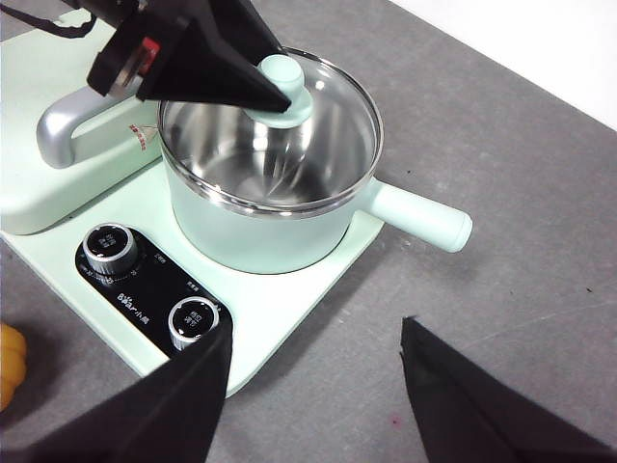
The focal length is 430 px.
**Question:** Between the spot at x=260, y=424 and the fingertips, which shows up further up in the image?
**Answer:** In the image, the fingertips appear further up.

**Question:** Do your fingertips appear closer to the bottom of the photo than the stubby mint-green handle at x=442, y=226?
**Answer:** Yes.

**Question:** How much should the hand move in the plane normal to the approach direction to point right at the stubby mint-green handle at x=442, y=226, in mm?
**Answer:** Go 91 millimetres to the right and 40 millimetres down.

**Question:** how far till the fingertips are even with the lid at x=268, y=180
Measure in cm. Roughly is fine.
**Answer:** 22 centimetres from the fingertips.

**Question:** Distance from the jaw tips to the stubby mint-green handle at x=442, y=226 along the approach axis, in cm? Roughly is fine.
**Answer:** 19 centimetres ahead.

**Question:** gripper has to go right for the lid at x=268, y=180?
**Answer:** no

